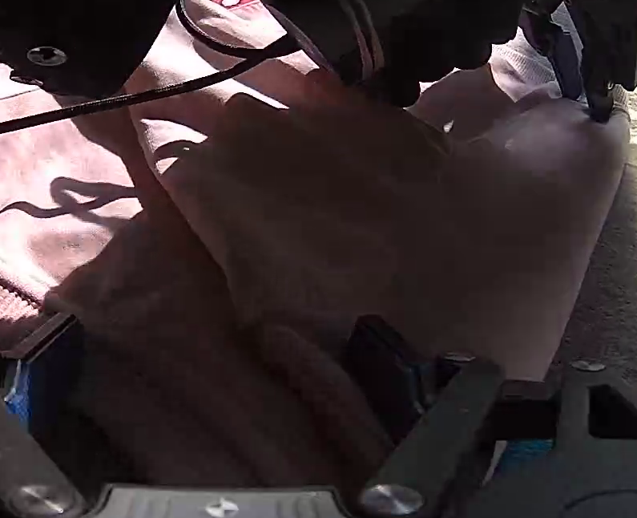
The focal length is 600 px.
Report the depth value at the spot at pixel 595,21.
a) 163 millimetres b) 238 millimetres
-> b)
For the spot at pixel 125,171 and the spot at pixel 128,423, which is farther from the camera?
a) the spot at pixel 125,171 b) the spot at pixel 128,423
-> a)
Does the camera see the spot at pixel 146,204 from a shorter distance than the spot at pixel 152,381?
a) Yes b) No
-> b)
I'm wondering how far the spot at pixel 125,171 is from the spot at pixel 366,359.
a) 336 millimetres b) 209 millimetres c) 130 millimetres d) 539 millimetres
-> c)
Who's closer to the camera, the spot at pixel 267,184 or the spot at pixel 366,359?
a) the spot at pixel 366,359 b) the spot at pixel 267,184
-> a)
For the log: distance between the spot at pixel 152,381 and the spot at pixel 146,204?
a) 77 millimetres b) 146 millimetres
-> a)
